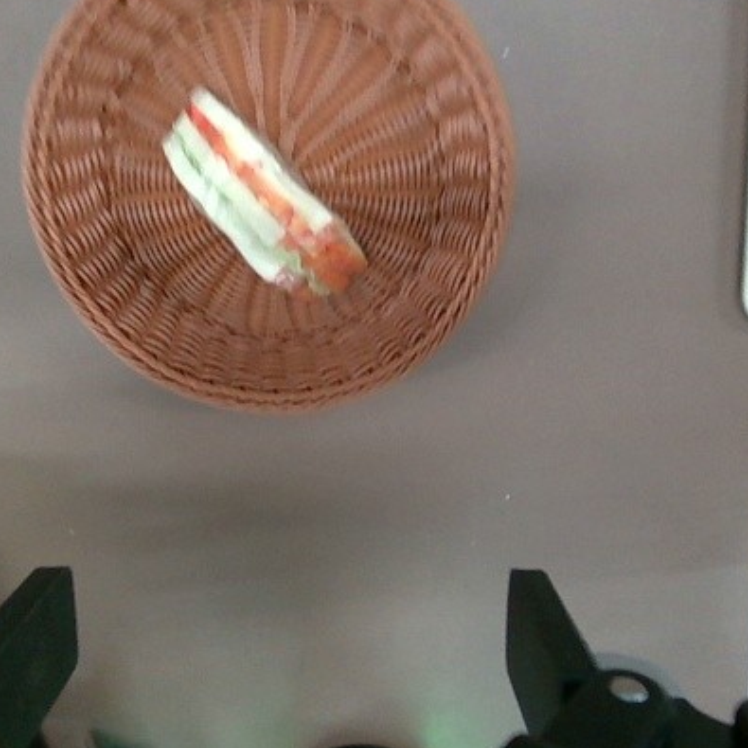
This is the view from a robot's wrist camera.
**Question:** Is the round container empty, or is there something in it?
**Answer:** It isn't empty, as there is a sandwich in it, though most of it is bare.

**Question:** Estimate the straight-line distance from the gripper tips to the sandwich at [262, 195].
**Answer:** 27.0 cm

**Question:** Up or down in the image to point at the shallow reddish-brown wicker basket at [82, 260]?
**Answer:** up

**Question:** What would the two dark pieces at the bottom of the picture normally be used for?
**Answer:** They look like gripper fingers, which are used for grasping and picking things up.

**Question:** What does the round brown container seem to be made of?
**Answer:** It seems to be made of woven wicker or a similar wicker-like material.

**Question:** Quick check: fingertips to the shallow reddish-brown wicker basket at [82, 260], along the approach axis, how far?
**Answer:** 31.4 cm

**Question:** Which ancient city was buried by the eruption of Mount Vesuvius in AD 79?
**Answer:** Pompeii

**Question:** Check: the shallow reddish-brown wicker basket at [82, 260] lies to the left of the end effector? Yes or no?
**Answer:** yes

